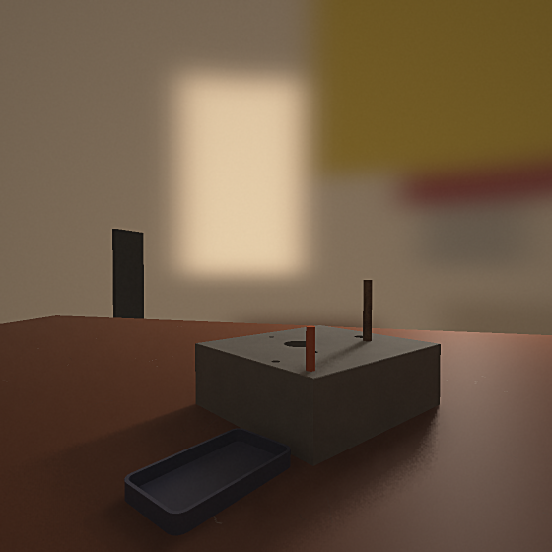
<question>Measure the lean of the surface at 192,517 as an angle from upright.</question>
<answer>Approx. 0 degrees</answer>
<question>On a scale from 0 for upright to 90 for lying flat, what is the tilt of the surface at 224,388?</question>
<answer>Approx. 0 degrees</answer>
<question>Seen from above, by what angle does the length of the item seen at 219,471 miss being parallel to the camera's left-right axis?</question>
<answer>Approx. 50 degrees</answer>
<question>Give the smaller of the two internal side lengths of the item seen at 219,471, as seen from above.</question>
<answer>Approx. 5 centimetres</answer>
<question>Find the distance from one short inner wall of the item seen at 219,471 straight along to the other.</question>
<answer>Approx. 8 centimetres</answer>
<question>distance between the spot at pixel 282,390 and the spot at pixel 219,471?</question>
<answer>Approx. 6 centimetres</answer>
